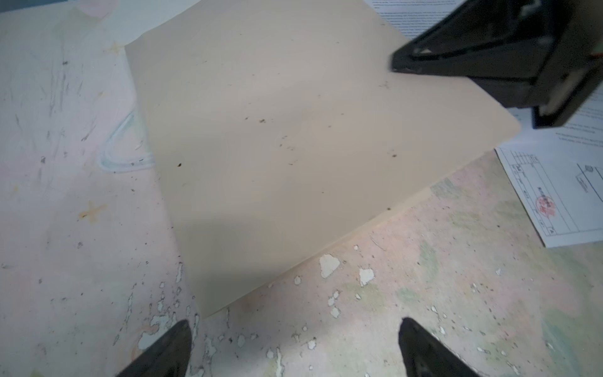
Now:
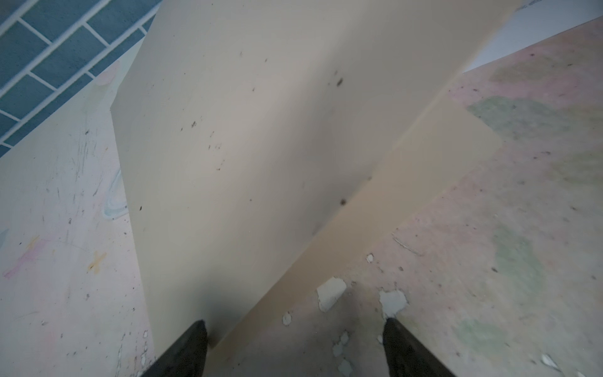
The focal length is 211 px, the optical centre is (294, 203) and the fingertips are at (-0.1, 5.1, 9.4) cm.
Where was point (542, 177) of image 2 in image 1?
[444, 219]
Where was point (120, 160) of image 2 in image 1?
[140, 111]
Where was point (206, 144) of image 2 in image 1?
[276, 141]
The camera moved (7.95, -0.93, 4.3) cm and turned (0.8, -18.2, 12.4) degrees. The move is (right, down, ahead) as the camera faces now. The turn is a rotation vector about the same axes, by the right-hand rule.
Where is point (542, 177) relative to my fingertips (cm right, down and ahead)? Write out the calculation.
Match in image 1: (444, 219)
Lens distortion: small
Without the rotation = (444, 219) rotated by (-0.8, 18.2, -12.4) degrees = (580, 175)
Shift in x = 580 - 542 = 38 px
Pixels from centre = 580 - 294 = 286 px
Depth = (focal length * move right - pixels from centre * move ahead) / shift = (211 * 7.95 - 286 * 4.3) / 38 = (1677.45 - 1229.8) / 38 = 447.65 / 38 = 11.8 cm
Right of the camera = (x - centre x) * depth / focal length = (542 - 294) * 11.8 / 211 = 13.9 cm
Down from the camera = (y - centre y) * depth / focal length = (177 - 203) * 11.8 / 211 = -1.5 cm
Offset = (right, down, depth) - fingertips = (13.9, -1.5, 11.8) - (-0.1, 5.1, 9.4) = (14.0, -6.6, 2.4) cm
Between the fingers? no
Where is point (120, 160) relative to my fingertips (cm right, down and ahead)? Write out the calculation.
Match in image 1: (140, 111)
Lens distortion: small
Without the rotation = (140, 111) rotated by (-0.8, 18.2, -12.4) degrees = (213, 152)
Shift in x = 213 - 120 = 93 px
Pixels from centre = 213 - 294 = -81 px
Depth = (focal length * move right - pixels from centre * move ahead) / shift = (211 * 7.95 - (-81) * 4.3) / 93 = (1677.45 - (-348.3)) / 93 = 2025.75 / 93 = 21.8 cm
Right of the camera ≈ -18.0 cm
Down from the camera ≈ -4.2 cm
Offset = (right, down, depth) - fingertips = (-18.0, -4.2, 21.8) - (-0.1, 5.1, 9.4) = (-17.9, -9.3, 12.4) cm
Between the fingers? no
